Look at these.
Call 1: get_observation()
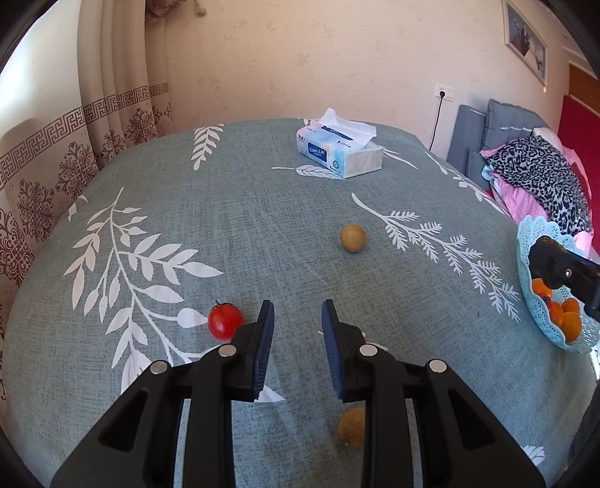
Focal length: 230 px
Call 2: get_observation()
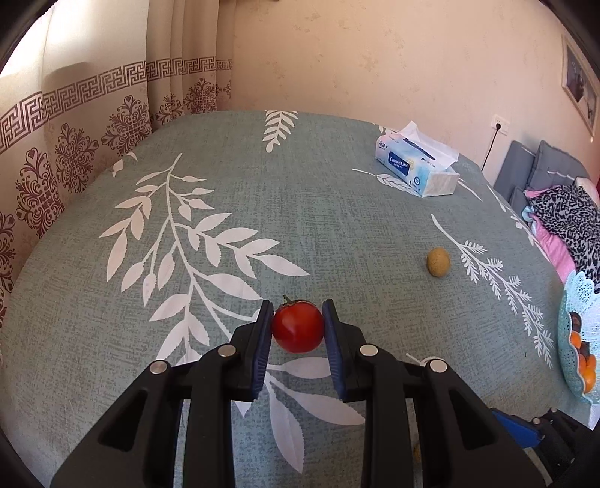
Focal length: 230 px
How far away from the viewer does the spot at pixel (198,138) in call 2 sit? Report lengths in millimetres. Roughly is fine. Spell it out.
Three hundred forty-five millimetres
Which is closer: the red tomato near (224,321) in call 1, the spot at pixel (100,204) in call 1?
The red tomato near (224,321) in call 1
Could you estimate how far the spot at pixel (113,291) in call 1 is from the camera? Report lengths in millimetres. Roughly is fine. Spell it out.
One hundred seventy-three millimetres
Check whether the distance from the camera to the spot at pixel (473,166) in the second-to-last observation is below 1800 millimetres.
Yes
